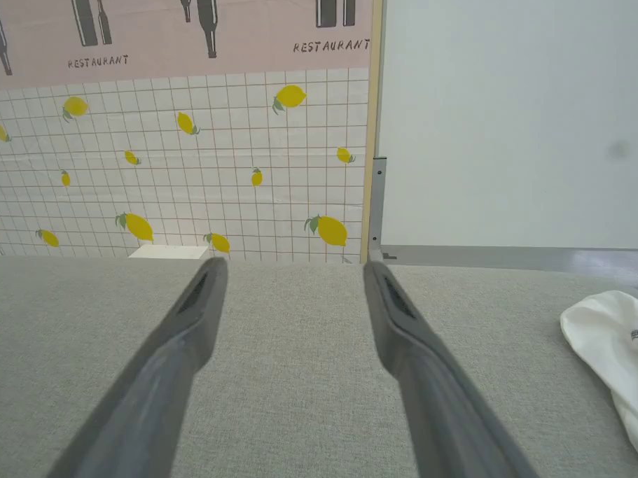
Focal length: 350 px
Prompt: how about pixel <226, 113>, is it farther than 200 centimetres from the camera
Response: no

